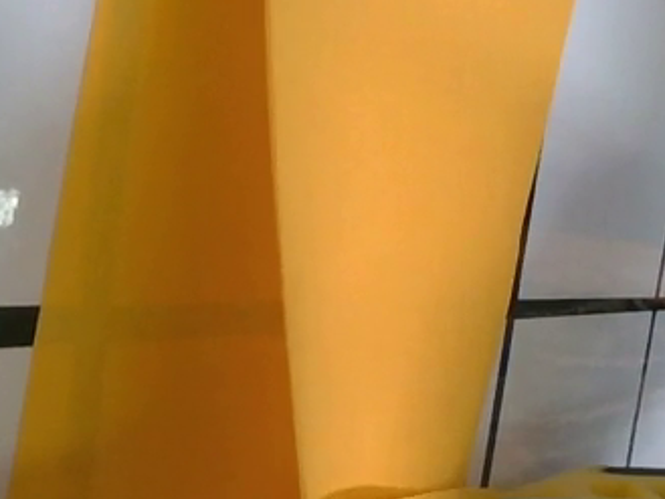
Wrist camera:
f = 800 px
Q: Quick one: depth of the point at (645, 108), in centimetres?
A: Around 20.7 centimetres
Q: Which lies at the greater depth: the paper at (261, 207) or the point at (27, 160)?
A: The paper at (261, 207)
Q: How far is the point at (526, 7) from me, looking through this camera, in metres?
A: Around 0.144 metres
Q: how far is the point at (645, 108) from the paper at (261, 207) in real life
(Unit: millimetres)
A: Around 144 millimetres
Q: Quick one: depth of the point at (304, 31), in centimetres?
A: Around 9.8 centimetres
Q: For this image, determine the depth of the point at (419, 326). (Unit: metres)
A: Around 0.129 metres
